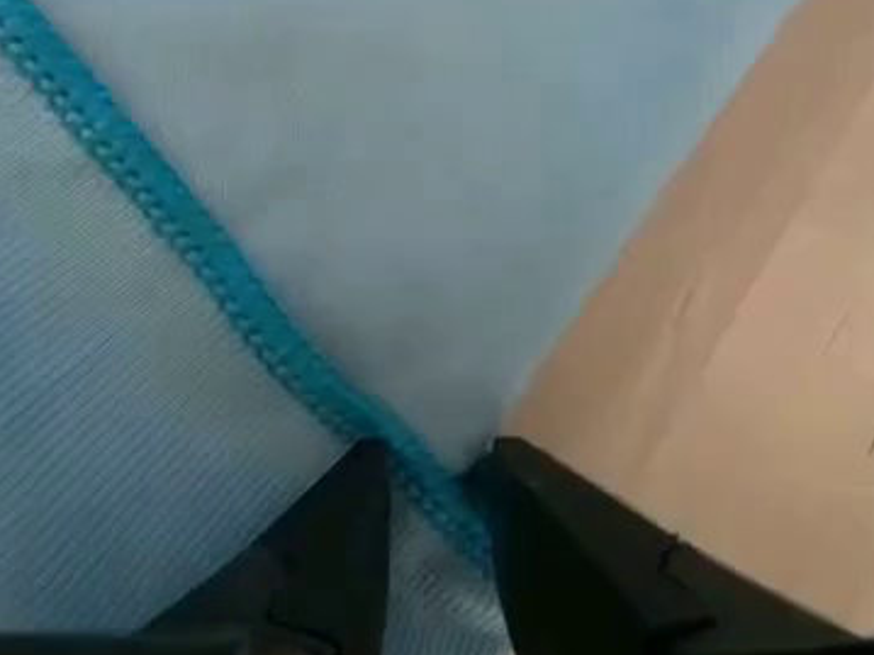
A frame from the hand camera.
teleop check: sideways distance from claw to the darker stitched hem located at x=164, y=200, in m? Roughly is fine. Left: 0.03 m
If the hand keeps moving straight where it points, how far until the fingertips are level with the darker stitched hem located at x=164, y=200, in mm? About 6 mm
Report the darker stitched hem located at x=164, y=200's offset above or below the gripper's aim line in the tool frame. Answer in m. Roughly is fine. Up: 0.04 m
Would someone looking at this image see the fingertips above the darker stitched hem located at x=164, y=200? No
